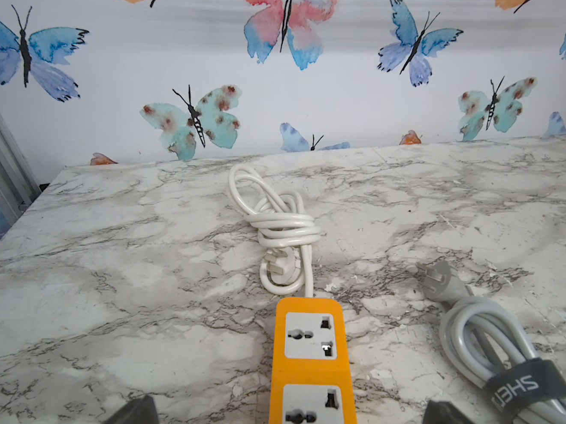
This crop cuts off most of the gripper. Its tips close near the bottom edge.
Tell me the distance from the camera to the orange power strip at 314,389. In centimeters, please. Answer in JSON.
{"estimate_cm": 17.1}
Side offset from my fingertips to the orange power strip at 314,389 (centimeters)? Answer in JSON. Use signs: + is right.
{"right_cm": 1.5}
